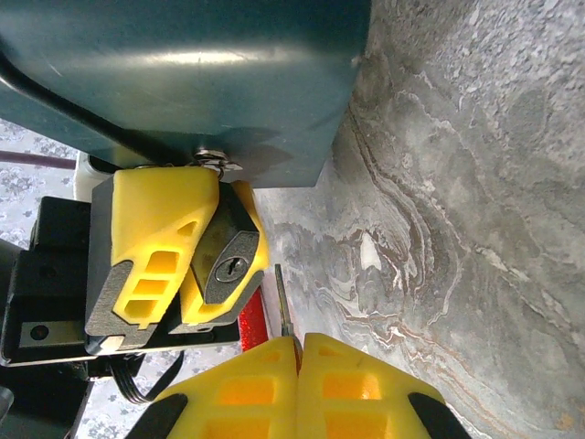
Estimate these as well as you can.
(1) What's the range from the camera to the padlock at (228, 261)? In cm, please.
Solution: 11.3 cm
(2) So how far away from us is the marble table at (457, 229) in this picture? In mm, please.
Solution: 105 mm
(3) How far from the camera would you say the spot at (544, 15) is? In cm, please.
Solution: 7.3 cm
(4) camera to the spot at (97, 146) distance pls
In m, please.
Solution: 0.096 m
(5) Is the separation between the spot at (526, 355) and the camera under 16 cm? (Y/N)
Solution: Y
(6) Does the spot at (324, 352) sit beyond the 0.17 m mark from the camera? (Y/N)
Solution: N
